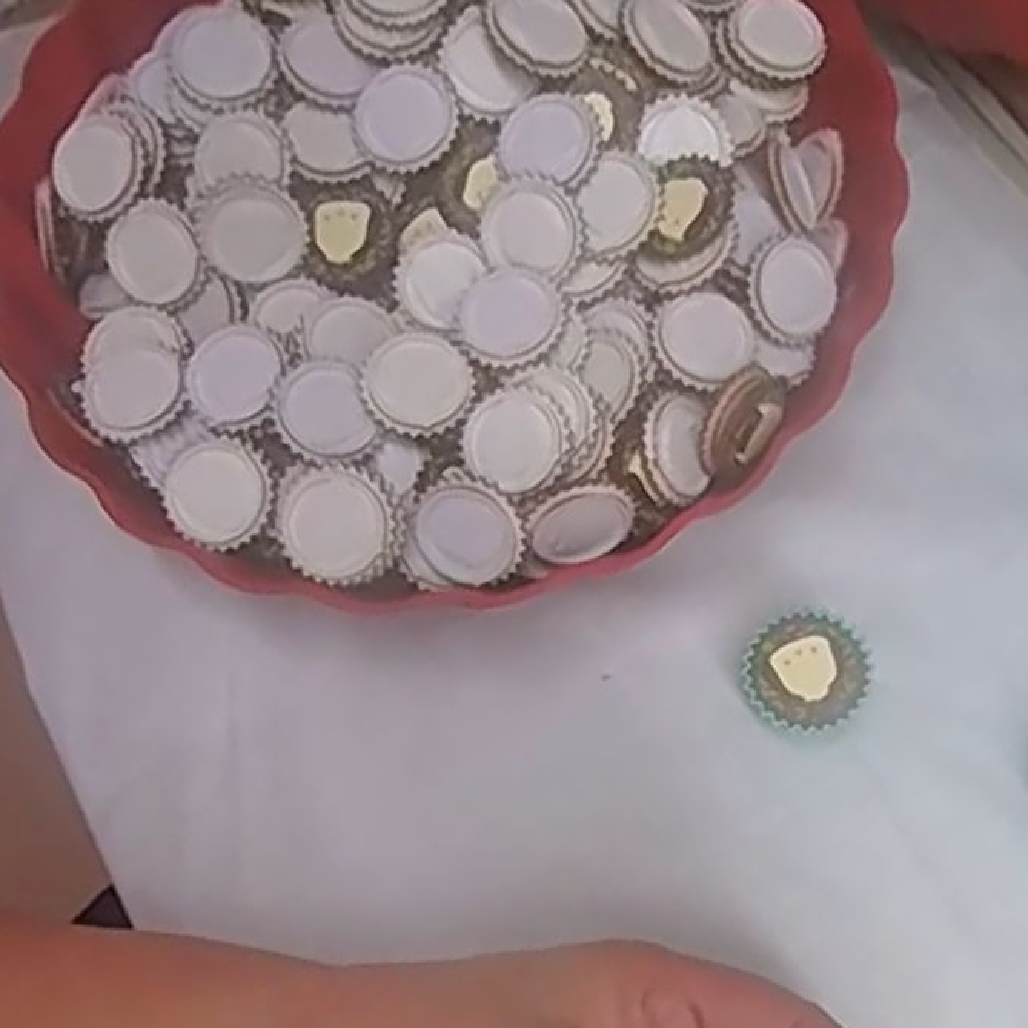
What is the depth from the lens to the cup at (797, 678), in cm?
30.9
